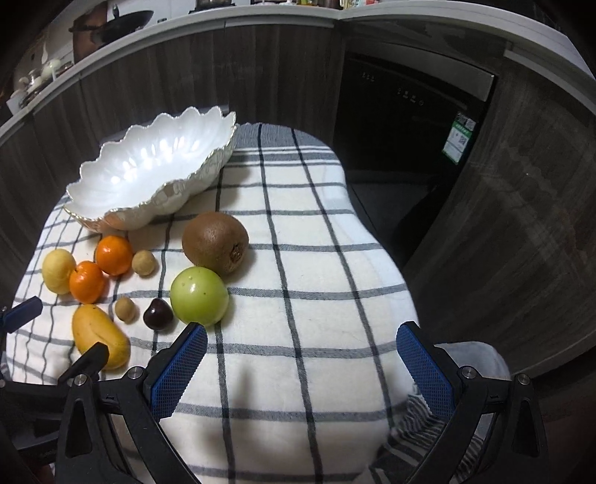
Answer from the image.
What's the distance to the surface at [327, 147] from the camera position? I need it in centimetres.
About 36.7 centimeters.
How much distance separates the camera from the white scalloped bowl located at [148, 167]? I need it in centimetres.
About 31.5 centimeters.
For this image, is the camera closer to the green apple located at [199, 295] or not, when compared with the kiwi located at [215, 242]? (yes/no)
Yes.
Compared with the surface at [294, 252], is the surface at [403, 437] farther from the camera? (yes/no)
No.
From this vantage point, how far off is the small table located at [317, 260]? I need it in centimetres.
About 22.2 centimeters.
